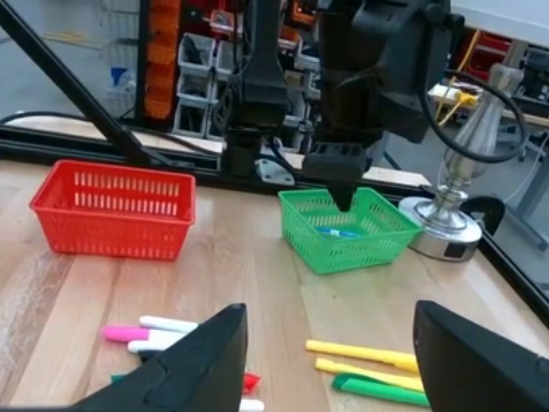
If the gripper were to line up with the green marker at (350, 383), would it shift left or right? Right
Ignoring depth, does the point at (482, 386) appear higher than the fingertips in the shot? No
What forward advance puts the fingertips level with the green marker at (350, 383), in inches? Roughly 8.0 in
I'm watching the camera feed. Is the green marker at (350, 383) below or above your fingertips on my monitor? Below
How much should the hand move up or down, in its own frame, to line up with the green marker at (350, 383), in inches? Down by 7.1 in
